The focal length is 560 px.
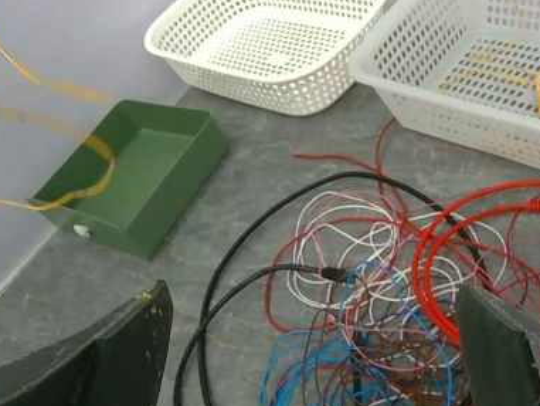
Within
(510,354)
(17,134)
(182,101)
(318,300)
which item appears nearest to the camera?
(510,354)

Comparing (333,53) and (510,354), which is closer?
(510,354)

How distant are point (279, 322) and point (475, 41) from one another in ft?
1.458

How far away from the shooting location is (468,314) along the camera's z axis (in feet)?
0.436

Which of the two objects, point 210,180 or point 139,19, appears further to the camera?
point 139,19

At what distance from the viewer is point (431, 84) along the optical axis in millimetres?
678

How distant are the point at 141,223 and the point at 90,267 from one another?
11.1 centimetres

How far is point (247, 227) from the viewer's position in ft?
2.132

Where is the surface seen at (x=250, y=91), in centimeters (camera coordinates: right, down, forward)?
(-2.5, -14.6, 74.3)

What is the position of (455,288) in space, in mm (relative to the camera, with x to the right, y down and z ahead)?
(171, 79, 493)

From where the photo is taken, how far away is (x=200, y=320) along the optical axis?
1.907 ft

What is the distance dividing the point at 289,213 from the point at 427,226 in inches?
6.34

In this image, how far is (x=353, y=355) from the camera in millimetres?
490

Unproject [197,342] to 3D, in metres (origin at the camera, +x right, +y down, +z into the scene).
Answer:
(-0.072, 0.142, 0.567)

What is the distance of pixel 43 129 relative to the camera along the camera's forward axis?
81.4 centimetres

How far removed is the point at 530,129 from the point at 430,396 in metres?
0.242

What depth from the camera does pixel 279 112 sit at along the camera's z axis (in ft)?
2.502

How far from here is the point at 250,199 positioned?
0.678m

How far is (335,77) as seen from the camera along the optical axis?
2.257ft

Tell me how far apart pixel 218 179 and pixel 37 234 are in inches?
12.36

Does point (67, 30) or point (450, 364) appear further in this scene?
point (67, 30)

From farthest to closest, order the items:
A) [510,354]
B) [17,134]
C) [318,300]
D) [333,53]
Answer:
[17,134] → [333,53] → [318,300] → [510,354]

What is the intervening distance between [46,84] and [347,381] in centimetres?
58.9
